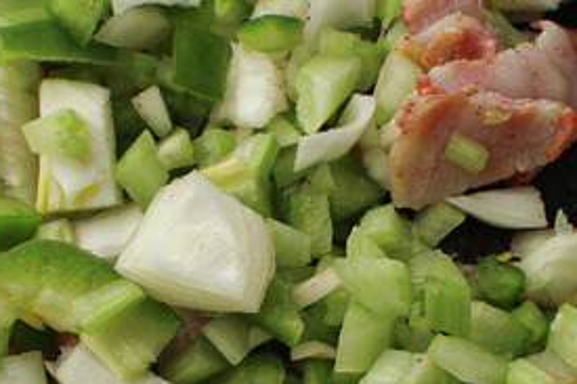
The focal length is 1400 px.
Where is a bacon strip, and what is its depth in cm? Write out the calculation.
Pixel: (483, 93)
Endpoints: (389, 168), (569, 28)
Span in the image = sqrt((569 - 389)^2 + (168 - 28)^2) = 228 px
Actual span: about 4.7 cm
Depth = focal length * actual span / span in the image = 1400 * 4.7 / 228 = 28.9 cm
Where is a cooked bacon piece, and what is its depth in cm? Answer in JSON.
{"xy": [479, 124], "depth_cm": 27.9}
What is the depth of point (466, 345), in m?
0.264
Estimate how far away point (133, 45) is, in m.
0.284
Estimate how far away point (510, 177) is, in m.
0.296
